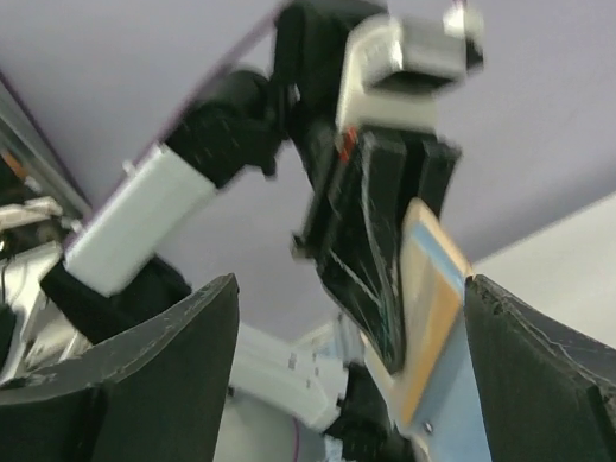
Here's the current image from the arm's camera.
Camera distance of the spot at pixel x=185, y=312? ~11.3 centimetres
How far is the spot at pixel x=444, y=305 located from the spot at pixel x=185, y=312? ~15.3 centimetres
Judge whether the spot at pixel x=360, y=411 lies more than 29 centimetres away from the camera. Yes
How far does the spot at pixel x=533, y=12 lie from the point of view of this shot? ~67.2 centimetres
